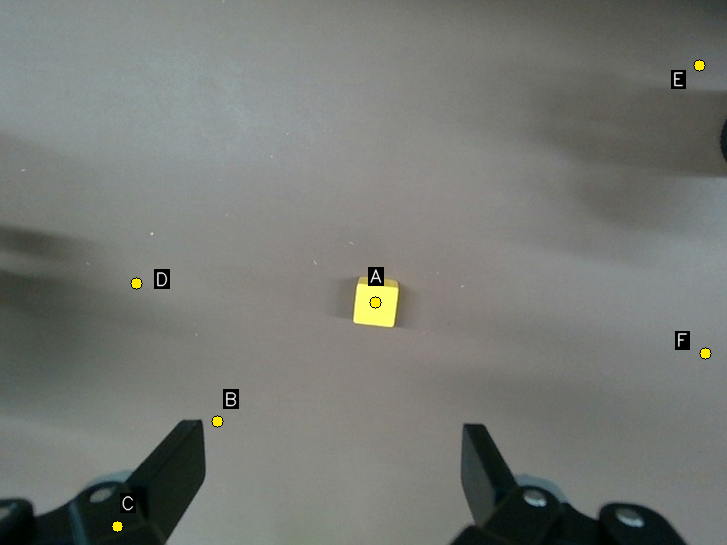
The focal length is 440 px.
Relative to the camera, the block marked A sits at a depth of 527 mm.
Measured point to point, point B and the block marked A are 300 mm apart.
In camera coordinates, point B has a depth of 623 mm.
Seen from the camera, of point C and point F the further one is point F.
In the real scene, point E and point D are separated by 743 mm, point to point.
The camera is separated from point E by 501 mm.
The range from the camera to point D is 591 mm.
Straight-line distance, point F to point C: 682 mm.
